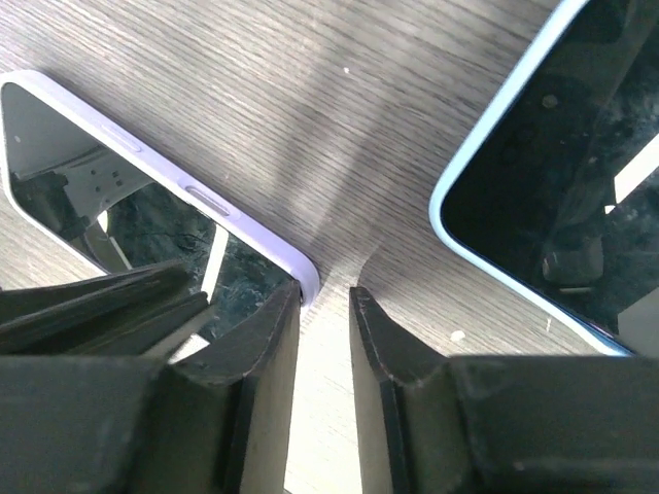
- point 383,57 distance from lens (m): 0.107
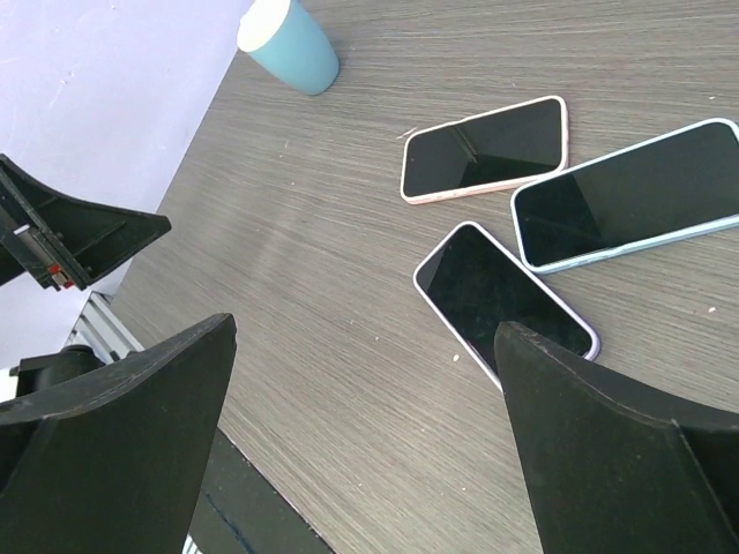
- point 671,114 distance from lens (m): 0.324
